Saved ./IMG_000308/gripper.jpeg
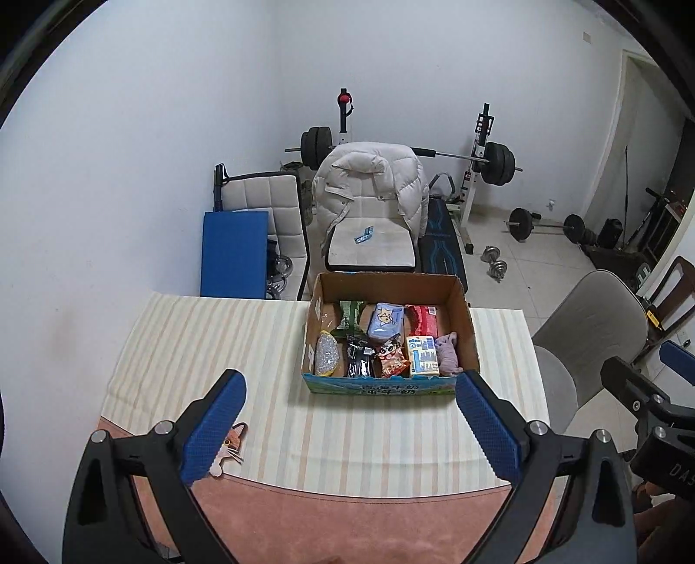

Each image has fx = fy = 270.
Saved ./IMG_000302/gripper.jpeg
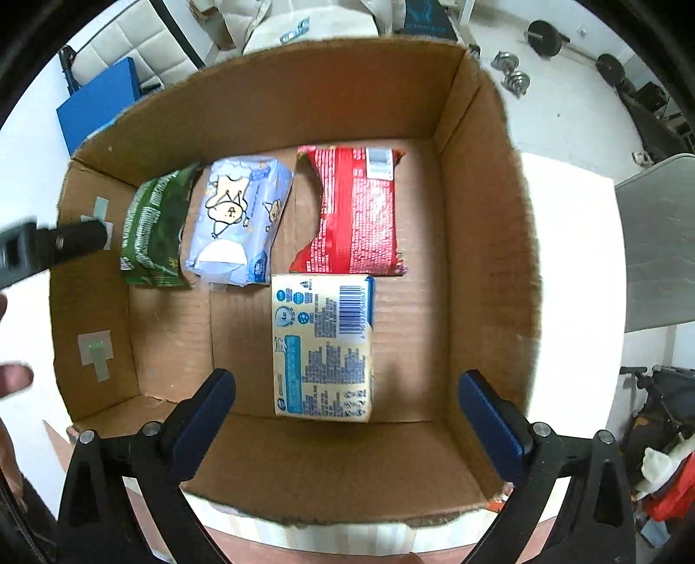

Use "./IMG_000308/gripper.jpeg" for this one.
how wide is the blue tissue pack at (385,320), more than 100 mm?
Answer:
No
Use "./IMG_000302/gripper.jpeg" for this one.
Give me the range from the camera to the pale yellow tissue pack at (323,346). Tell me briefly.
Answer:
Close to 172 mm.
